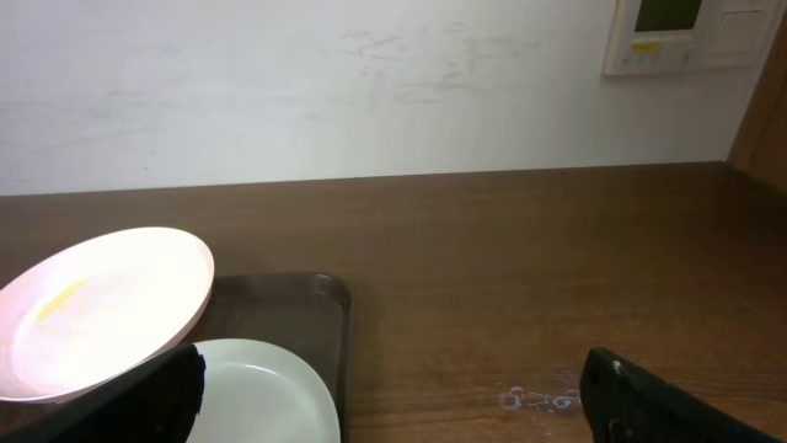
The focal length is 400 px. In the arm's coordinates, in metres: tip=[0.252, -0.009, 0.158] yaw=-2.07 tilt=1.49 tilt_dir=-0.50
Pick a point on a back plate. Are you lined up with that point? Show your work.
Back plate: pixel (98, 308)
Going straight down, the gripper lands: below the image
Gap right in the image ≈ -0.282 m
Gap up in the image ≈ 0.217 m
Image right, in the arm's axes = (cos(yaw), sin(yaw)) = (cos(-2.07), sin(-2.07)) = (-0.479, -0.878)
Image up, in the arm's axes = (-sin(yaw), cos(yaw)) = (0.878, -0.479)
Move = gap right × image right + gap up × image up = -0.282 × (-0.479, -0.878) + 0.217 × (0.878, -0.479) = (0.326, 0.144) m
Goal = tip + move = (0.252, -0.009) + (0.326, 0.144) = (0.578, 0.135) m
Length of the move = √(0.326² + 0.144²) = 0.356 m
Lined up (within 0.02 m)? 0.356 ≥ 0.02, so no
